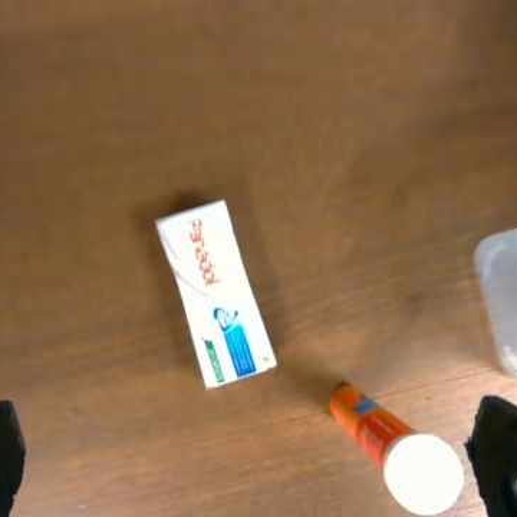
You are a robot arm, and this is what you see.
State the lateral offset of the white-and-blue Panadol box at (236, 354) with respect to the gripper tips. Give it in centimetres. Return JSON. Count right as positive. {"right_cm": -1.0}
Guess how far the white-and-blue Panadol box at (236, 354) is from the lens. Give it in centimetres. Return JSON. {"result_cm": 31.6}
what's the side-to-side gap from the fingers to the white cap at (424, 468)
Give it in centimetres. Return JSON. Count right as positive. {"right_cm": 8.0}
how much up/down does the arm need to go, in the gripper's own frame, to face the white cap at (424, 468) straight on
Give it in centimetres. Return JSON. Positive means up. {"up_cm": -10.7}
